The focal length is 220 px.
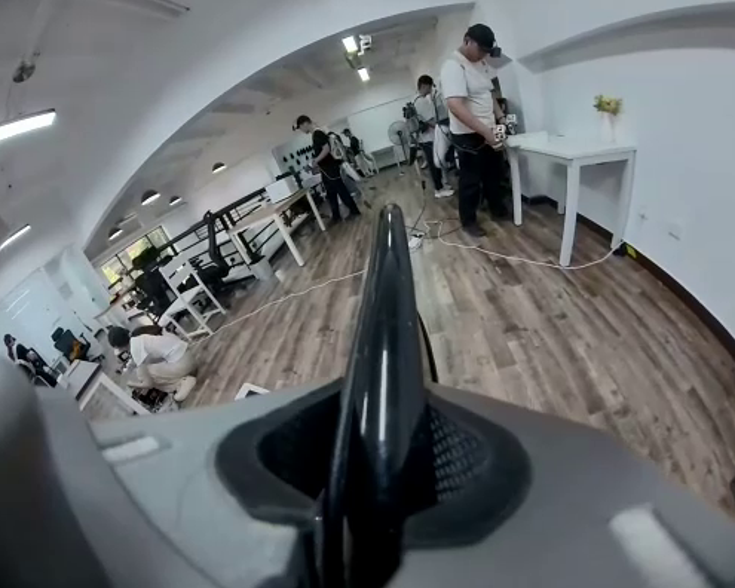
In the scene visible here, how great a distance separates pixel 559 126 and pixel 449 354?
2164 millimetres

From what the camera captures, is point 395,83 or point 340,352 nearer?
point 340,352

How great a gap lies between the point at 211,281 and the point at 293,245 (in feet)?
3.775

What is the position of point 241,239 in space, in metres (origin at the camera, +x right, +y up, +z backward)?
(-1.767, 0.722, -2.841)

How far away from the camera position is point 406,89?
14.566ft

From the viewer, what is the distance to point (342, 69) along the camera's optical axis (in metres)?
4.125

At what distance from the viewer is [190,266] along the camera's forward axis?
209.0 centimetres

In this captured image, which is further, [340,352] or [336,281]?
[336,281]

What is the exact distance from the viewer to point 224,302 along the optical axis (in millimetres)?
2712

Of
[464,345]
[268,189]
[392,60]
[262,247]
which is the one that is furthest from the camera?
[392,60]

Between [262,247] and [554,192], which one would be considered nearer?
[554,192]

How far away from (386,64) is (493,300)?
6512mm

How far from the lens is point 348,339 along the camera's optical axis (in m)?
1.514

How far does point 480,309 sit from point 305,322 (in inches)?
52.02

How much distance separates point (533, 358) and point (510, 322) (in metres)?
0.259

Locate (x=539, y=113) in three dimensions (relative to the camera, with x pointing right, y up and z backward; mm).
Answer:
(1661, 1699, -1390)

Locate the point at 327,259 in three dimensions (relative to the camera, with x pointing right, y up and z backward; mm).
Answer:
(-485, 416, -2649)

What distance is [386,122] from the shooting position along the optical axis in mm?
5022

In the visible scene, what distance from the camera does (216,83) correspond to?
1.521 meters

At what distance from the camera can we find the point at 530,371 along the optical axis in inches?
35.20

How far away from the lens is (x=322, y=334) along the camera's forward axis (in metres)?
1.633

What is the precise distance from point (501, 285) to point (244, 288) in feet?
9.696

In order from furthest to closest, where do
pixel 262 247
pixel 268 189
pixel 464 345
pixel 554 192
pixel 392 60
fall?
pixel 392 60, pixel 262 247, pixel 268 189, pixel 554 192, pixel 464 345
